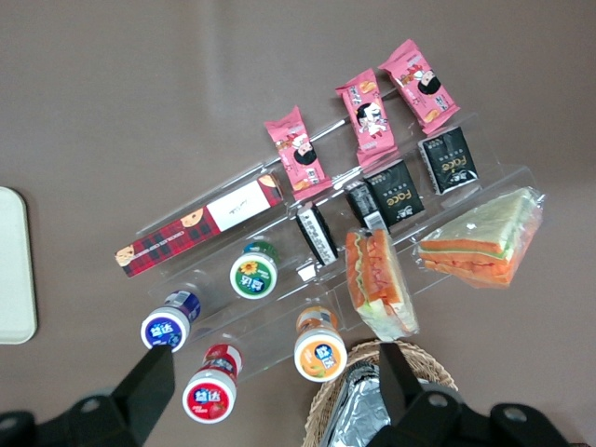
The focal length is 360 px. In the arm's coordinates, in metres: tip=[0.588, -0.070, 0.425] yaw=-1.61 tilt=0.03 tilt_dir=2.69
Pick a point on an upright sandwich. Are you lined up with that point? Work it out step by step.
Upright sandwich: pixel (380, 285)
Spot straight below the gripper: (300, 215)
Error right in the image ≈ 0.083 m
Error up in the image ≈ -0.039 m
Image right, in the arm's axes = (cos(yaw), sin(yaw)) = (cos(-1.61), sin(-1.61)) = (-0.039, -0.999)
Image up, in the arm's axes = (-sin(yaw), cos(yaw)) = (0.999, -0.039)
Move = error right × image right + error up × image up = 0.083 × (-0.039, -0.999) + (-0.039) × (0.999, -0.039) = (-0.042, -0.081) m
Target = tip + move = (0.588, -0.070) + (-0.042, -0.081) = (0.546, -0.151) m
Distance to move = √((-0.042)² + (-0.081)²) = 0.091 m
Lined up (within 0.02 m)? 0.091 ≥ 0.02, so no
